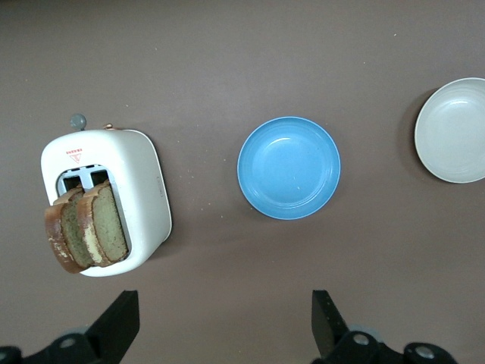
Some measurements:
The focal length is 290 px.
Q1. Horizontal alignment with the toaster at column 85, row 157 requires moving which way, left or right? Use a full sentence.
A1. With respect to the fingers, the toaster at column 85, row 157 is located on the left.

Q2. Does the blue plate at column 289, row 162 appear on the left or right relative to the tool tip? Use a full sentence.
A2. Compared with the jaws, the blue plate at column 289, row 162 is off to the right.

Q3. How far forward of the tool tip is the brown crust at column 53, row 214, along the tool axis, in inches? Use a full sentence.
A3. Only counting the approach direction, the brown crust at column 53, row 214 is forward of the fingertip plane by 8.1 inches.

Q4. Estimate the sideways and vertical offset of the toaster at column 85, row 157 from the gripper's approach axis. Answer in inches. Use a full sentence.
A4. The alignment correction needed for the toaster at column 85, row 157 in the tool frame is 8.7 inches left and 3.1 inches up.

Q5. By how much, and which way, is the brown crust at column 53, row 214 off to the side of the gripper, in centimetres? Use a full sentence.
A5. The arm's lateral step to align the jaws with the brown crust at column 53, row 214 is 23.2 centimetres left.

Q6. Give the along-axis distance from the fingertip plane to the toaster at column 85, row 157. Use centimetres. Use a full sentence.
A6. The axial distance from the jaws to the toaster at column 85, row 157 is 26.3 centimetres.

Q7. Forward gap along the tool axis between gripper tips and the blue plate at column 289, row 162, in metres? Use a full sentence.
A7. The forward distance from the fingertips along the approach axis to the blue plate at column 289, row 162 is 0.423 metres.

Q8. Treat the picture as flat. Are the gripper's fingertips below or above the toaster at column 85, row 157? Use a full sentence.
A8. The gripper's fingertips appear below the toaster at column 85, row 157 in the picture.

